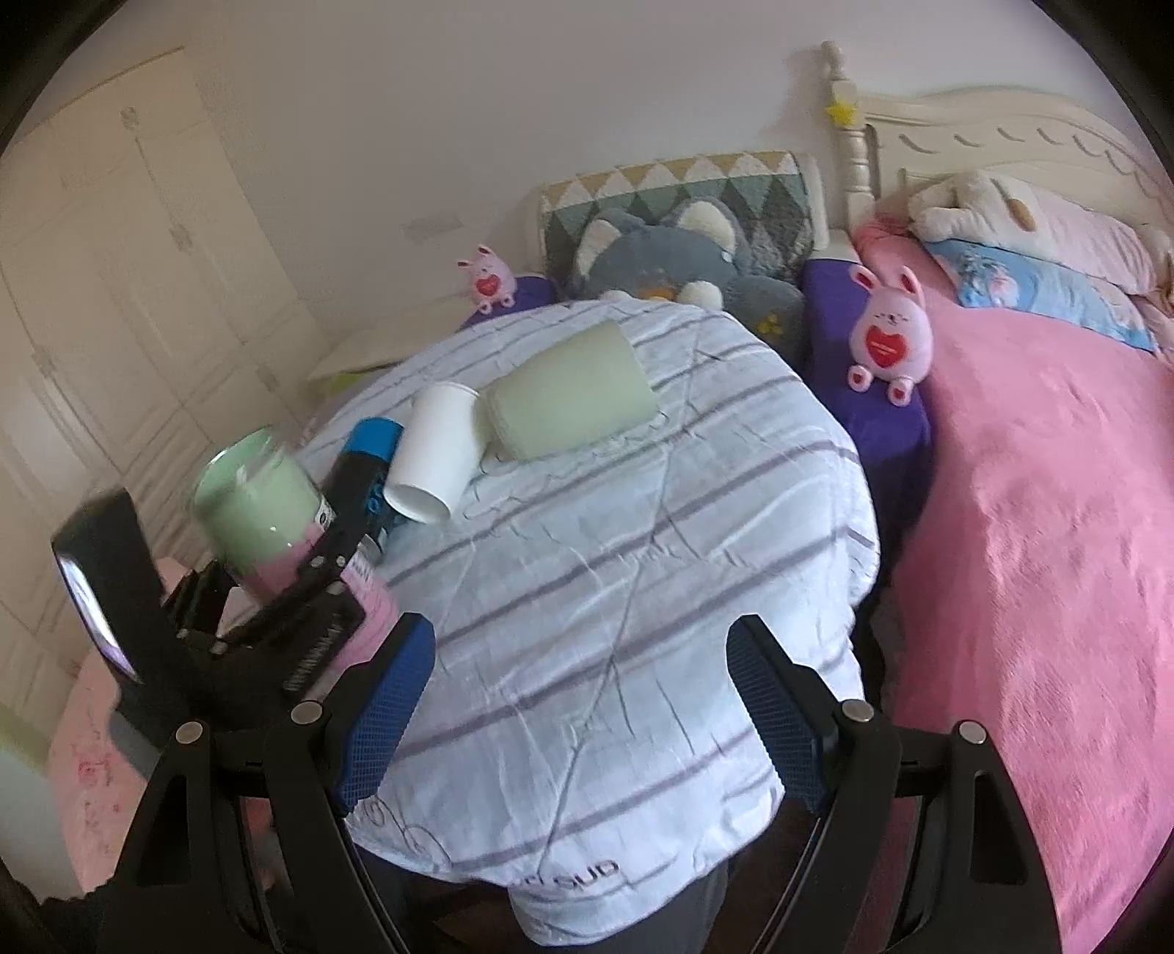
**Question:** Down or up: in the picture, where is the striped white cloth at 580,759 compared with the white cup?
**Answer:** down

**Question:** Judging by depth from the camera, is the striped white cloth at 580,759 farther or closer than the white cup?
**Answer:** closer

